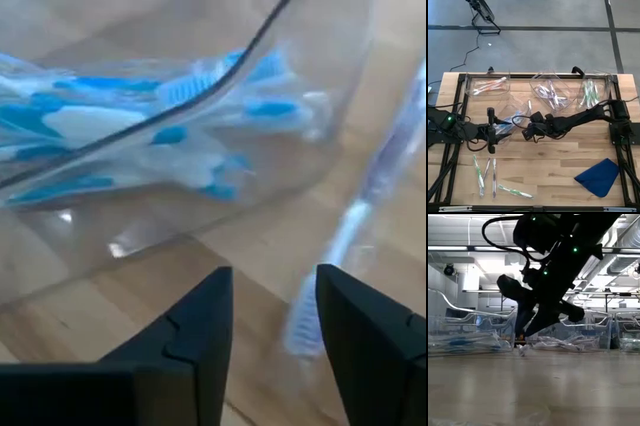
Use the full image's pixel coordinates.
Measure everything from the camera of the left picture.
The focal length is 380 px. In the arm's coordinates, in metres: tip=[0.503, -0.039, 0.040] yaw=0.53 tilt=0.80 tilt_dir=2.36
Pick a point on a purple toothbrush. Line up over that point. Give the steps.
Purple toothbrush: at (396, 160)
Going straight down, the gripper lands at: (299, 304)
Error right in the picture ≈ 0.044 m
Error up in the picture ≈ 0.059 m
Picture right, in the arm's axes = (cos(yaw), sin(yaw)) = (cos(0.53), sin(0.53)) = (0.863, 0.506)
Picture up, in the arm's axes = (-sin(yaw), cos(yaw)) = (-0.506, 0.863)
Move = error right × picture right + error up × picture up = 0.044 × (0.863, 0.506) + 0.059 × (-0.506, 0.863) = (0.008, 0.073) m
New position = tip + move = (0.503, -0.039) + (0.008, 0.073) = (0.511, 0.034) m
Length of the move = √(0.008² + 0.073²) = 0.073 m
Lined up before moving (within 0.02 m)? 0.073 ≥ 0.02, so no
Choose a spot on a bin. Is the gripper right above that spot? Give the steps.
Bin: at (72, 213)
Going straight down, the gripper lands at: (299, 304)
Error right in the picture ≈ -0.103 m
Error up in the picture ≈ 0.044 m
Picture right, in the arm's axes = (cos(yaw), sin(yaw)) = (cos(0.53), sin(0.53)) = (0.863, 0.506)
Picture up, in the arm's axes = (-sin(yaw), cos(yaw)) = (-0.506, 0.863)
Move = error right × picture right + error up × picture up = -0.103 × (0.863, 0.506) + 0.044 × (-0.506, 0.863) = (-0.111, -0.014) m
New position = tip + move = (0.503, -0.039) + (-0.111, -0.014) = (0.392, -0.053) m
Length of the move = √((-0.111)² + (-0.014)²) = 0.112 m
Lined up (within 0.02 m)? 0.112 ≥ 0.02, so no
